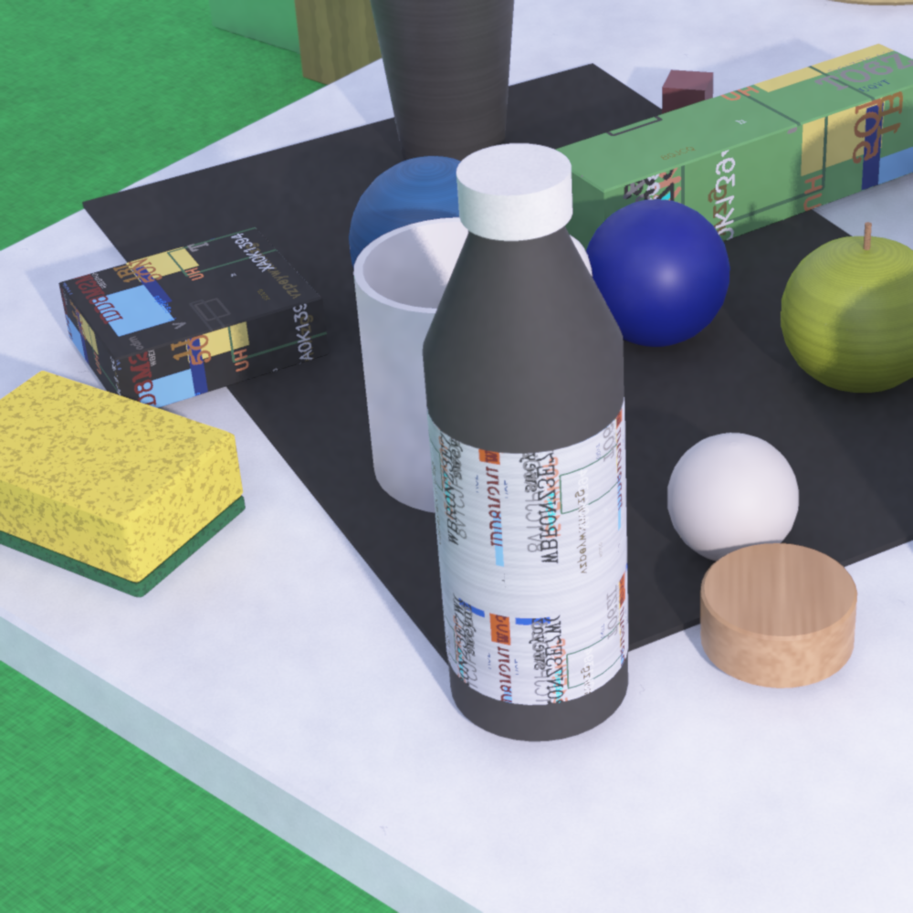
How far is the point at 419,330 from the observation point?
652 millimetres

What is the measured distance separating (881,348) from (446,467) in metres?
0.223

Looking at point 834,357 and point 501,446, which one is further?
point 834,357

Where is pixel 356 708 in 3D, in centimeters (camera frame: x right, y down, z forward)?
(-3.1, 7.9, 61.7)

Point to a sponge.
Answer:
(110, 483)

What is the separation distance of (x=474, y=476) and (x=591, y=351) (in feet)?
0.158

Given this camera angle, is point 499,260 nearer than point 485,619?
Yes

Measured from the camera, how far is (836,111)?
84.0 cm

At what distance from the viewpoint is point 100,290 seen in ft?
2.575

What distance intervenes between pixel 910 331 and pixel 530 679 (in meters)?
0.218

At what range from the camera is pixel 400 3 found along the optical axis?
33.55 inches

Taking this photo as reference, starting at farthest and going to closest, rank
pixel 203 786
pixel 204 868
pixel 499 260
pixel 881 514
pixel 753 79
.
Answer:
pixel 204 868 → pixel 753 79 → pixel 881 514 → pixel 203 786 → pixel 499 260

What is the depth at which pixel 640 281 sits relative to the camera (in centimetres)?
74.0

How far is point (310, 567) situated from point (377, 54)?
2.232m

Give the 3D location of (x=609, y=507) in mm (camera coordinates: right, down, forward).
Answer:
(43, 14, 559)

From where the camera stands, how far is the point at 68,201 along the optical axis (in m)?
2.676

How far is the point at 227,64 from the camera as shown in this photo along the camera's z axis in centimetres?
302.2

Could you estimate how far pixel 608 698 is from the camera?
0.598 meters
